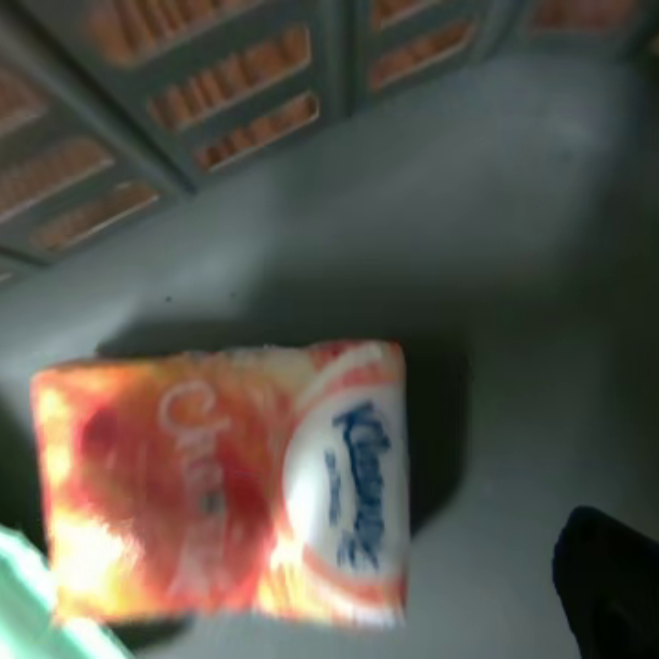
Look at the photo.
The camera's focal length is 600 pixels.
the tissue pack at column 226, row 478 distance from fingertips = 1.8 cm
